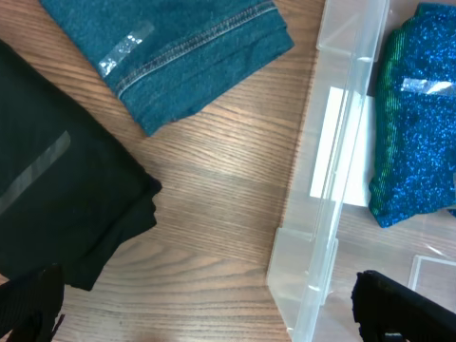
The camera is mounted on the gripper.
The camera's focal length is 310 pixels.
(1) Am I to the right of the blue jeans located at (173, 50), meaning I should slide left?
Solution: Yes
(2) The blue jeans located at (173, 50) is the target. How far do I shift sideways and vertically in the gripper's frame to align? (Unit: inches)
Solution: Left: 1.4 in, then up: 1.9 in
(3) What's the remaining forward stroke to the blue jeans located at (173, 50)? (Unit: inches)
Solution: 9.3 in
